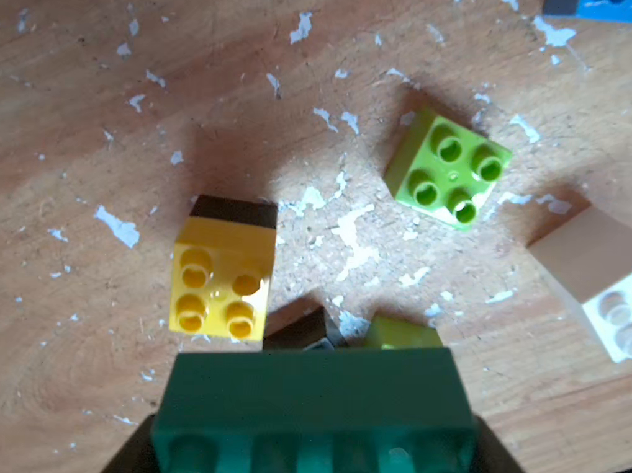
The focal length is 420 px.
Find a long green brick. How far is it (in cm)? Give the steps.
Pixel: (292, 437)
Edge pixels: (155, 448), (474, 444)
Span in pixels = sqrt((474 - 155)^2 + (448 - 444)^2) = 319 px
Real span: about 6.0 cm
Distance from the camera = focal length * real span / span in pixels = 420 * 6.0 / 319 = 7.9 cm
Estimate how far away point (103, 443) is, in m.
0.210
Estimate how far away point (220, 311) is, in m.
0.139
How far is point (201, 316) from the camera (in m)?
0.136
